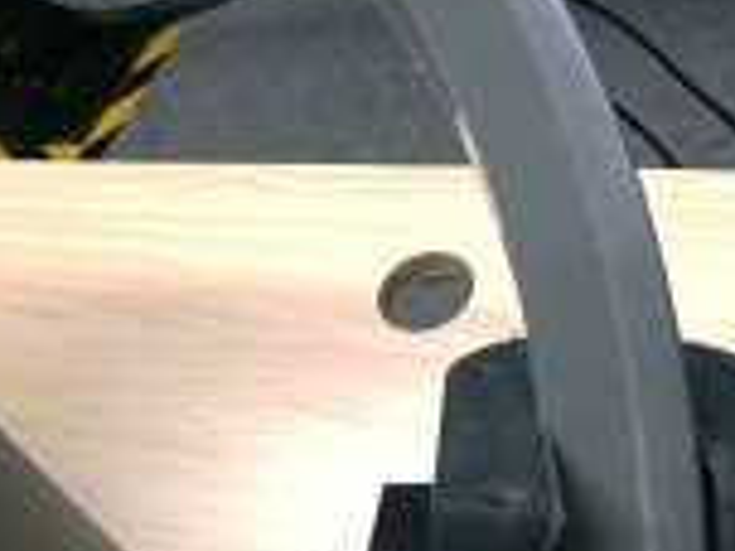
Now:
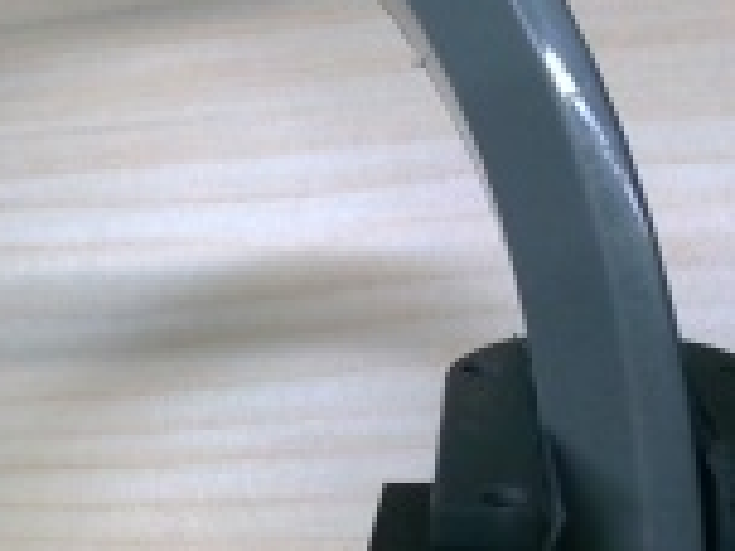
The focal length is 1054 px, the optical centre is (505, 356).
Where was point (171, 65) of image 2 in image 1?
hidden
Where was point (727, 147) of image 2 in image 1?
out of view
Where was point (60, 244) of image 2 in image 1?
out of view
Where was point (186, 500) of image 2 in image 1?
out of view
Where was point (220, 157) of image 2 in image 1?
out of view
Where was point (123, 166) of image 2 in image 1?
out of view
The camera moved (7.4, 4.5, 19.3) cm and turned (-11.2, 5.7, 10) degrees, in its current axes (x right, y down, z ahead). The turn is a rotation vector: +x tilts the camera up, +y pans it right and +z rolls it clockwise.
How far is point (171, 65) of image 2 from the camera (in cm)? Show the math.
Same point in image 1: hidden, so can't triangulate
Estimated depth: about 24.6 cm
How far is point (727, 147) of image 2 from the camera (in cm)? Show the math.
Same point in image 1: out of view, so can't triangulate
Estimated depth: about 20.7 cm
